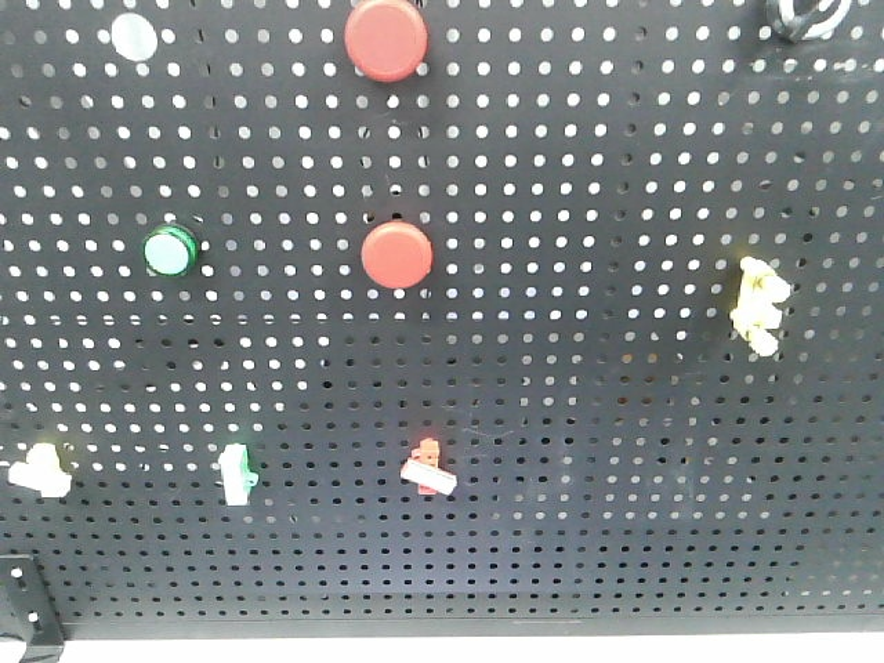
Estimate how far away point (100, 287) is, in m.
0.404
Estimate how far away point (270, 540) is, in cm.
49.4
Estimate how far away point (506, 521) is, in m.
0.484
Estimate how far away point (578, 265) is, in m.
0.398
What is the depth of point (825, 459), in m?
0.469
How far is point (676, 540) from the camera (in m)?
0.497
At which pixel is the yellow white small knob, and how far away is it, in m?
(43, 471), 0.449 m
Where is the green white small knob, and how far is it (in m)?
(239, 478), 0.444 m
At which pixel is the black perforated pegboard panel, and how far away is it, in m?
(318, 316), 0.410 m
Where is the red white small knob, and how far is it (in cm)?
(423, 468), 44.8 cm
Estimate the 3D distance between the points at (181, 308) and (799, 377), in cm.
39.0
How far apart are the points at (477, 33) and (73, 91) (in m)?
0.210
